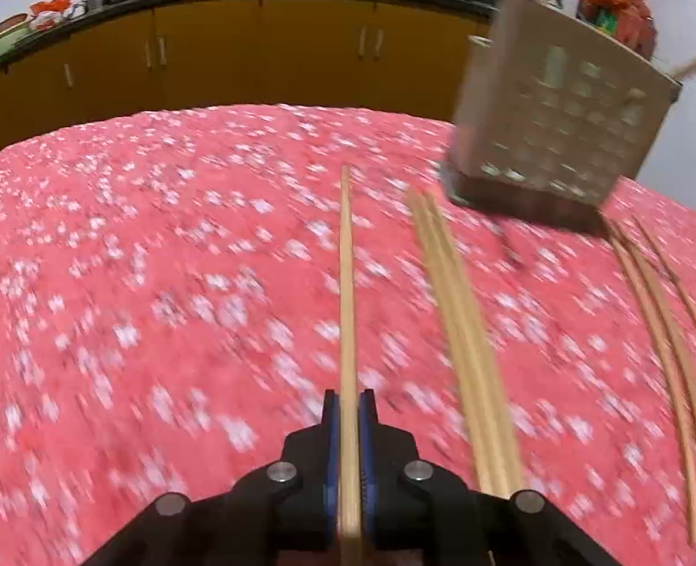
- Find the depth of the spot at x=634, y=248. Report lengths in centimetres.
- 23.6 centimetres.
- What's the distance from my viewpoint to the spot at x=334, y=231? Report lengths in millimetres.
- 198 millimetres.
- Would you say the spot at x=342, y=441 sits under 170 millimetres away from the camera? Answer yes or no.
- Yes.
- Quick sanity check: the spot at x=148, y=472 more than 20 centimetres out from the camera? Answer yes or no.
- No.
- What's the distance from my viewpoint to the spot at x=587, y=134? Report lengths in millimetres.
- 179 millimetres.
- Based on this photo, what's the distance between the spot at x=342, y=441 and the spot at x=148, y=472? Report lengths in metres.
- 0.074 metres.
